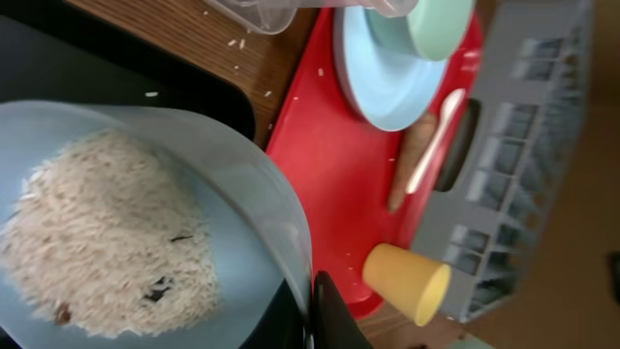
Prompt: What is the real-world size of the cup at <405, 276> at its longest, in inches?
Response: 3.9 in or so.

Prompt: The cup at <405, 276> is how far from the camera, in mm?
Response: I'd say 352 mm.

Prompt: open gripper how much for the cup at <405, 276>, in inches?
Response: I'd say 2.5 in.

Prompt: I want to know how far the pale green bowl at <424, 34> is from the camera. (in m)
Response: Around 0.295 m.

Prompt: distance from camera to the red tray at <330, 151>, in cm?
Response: It's roughly 28.8 cm from the lens.

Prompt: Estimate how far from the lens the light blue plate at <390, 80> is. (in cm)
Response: It's about 31.3 cm away.

